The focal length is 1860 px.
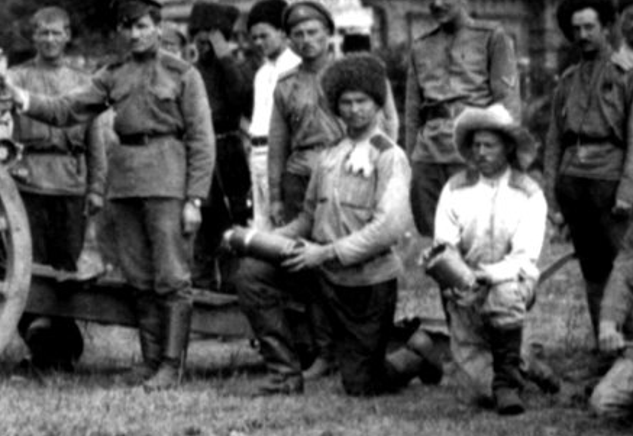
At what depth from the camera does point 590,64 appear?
27.0 ft

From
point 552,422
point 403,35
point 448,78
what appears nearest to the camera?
point 552,422

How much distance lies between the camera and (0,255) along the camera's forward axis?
8.15m

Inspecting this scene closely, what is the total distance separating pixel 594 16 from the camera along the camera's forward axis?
26.6 feet

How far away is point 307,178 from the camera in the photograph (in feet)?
28.6

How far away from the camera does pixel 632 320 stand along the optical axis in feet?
23.8

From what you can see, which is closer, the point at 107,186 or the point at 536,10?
the point at 107,186

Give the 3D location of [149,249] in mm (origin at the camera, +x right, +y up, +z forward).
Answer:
(-737, -141, 8225)

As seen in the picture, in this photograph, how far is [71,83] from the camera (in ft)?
28.7

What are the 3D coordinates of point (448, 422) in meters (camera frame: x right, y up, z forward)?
(0.50, -0.77, 7.10)

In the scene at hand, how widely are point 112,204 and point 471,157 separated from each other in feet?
5.53

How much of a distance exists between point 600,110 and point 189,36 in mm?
2892

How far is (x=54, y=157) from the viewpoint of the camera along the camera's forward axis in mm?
8682

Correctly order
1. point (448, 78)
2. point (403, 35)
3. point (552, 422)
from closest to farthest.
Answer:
point (552, 422) < point (448, 78) < point (403, 35)

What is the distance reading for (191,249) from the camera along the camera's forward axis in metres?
10.0

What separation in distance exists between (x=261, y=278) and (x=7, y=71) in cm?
151

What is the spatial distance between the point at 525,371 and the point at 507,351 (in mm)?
249

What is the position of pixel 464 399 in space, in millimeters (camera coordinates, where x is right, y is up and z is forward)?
(603, -739, 7674)

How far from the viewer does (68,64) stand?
9008 mm

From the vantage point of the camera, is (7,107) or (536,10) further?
(536,10)

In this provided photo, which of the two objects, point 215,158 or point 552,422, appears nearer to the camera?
point 552,422

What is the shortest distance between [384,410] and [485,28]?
1987mm

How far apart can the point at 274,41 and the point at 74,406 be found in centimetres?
275
